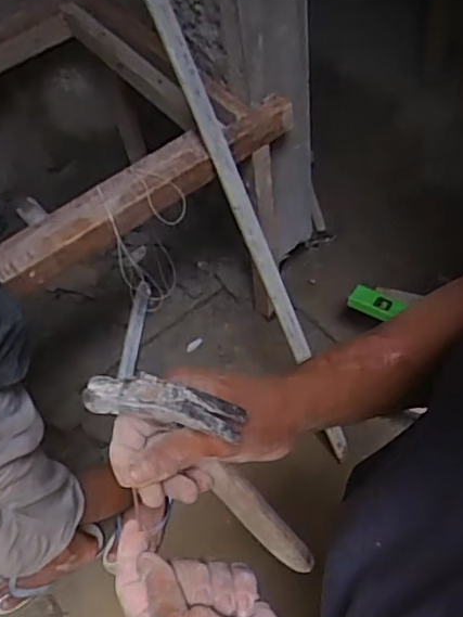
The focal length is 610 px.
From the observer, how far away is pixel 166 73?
1.331 m

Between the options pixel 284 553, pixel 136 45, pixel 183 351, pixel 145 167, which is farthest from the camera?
pixel 183 351

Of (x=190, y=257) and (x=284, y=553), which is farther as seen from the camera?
(x=190, y=257)

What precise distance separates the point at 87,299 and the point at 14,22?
645 mm

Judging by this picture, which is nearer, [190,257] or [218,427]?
[218,427]

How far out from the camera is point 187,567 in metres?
0.422

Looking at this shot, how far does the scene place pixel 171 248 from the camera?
1.732 meters

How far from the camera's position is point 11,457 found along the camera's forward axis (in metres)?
0.750

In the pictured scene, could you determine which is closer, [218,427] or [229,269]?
[218,427]

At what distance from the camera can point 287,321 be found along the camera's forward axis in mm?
1324

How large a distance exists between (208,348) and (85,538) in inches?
22.70

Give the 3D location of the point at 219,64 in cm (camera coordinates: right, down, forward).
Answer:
(-1.4, -44.7, 121.8)

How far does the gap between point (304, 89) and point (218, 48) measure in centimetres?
17.5

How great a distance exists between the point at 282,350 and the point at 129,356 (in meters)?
0.401

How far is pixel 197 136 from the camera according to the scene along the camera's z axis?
117.9 centimetres

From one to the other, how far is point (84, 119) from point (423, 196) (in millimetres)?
950

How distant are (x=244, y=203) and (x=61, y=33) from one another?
0.642m

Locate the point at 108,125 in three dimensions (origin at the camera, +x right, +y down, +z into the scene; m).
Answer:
(-0.326, -0.494, 1.830)

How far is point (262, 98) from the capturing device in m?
1.200

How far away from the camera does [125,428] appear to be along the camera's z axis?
422 mm

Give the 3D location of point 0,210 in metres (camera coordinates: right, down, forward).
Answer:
(-0.598, -0.245, 1.760)

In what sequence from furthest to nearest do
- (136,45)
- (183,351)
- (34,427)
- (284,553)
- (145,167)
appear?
(183,351), (136,45), (145,167), (34,427), (284,553)

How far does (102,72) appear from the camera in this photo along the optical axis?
1.685 metres
